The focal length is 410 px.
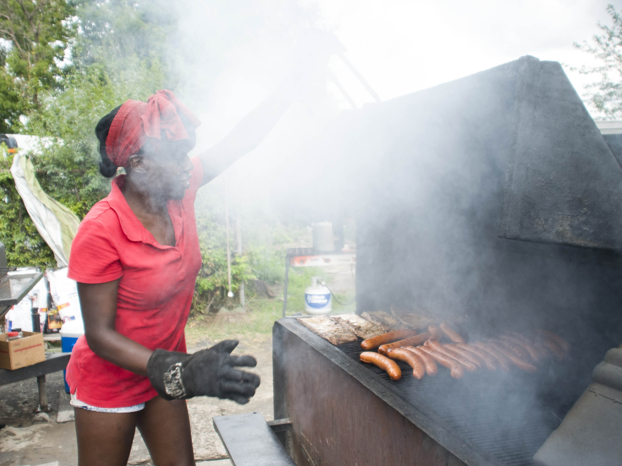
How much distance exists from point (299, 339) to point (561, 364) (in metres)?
1.46

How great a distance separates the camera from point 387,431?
67.8 inches

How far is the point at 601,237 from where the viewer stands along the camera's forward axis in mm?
1317

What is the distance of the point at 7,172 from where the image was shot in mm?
6507

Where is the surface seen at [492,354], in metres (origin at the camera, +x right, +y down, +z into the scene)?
(0.95, 0.63, 2.11)

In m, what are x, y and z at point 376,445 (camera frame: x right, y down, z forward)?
(0.29, 0.95, 1.81)

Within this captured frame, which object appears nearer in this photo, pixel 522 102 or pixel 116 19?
pixel 522 102

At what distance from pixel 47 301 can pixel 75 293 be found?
99 cm

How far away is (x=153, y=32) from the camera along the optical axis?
3.67 meters

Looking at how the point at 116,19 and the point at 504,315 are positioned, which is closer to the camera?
the point at 504,315

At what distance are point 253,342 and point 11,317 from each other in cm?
322

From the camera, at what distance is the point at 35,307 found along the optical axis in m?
5.22

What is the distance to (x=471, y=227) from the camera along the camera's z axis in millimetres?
2425

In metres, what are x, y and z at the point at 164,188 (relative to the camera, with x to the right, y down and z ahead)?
(-0.58, -0.18, 1.62)

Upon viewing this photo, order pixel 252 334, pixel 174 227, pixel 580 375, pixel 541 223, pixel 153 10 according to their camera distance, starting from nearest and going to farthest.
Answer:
pixel 541 223
pixel 174 227
pixel 580 375
pixel 153 10
pixel 252 334

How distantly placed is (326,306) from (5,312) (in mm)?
3906

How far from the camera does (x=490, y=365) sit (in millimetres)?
2034

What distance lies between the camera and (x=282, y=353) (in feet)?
9.43

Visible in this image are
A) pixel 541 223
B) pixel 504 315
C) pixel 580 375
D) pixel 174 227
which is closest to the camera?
pixel 541 223

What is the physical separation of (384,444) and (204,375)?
35.8 inches

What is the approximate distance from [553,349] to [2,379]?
409 centimetres

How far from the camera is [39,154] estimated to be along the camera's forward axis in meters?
6.83

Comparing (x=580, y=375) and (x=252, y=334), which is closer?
(x=580, y=375)
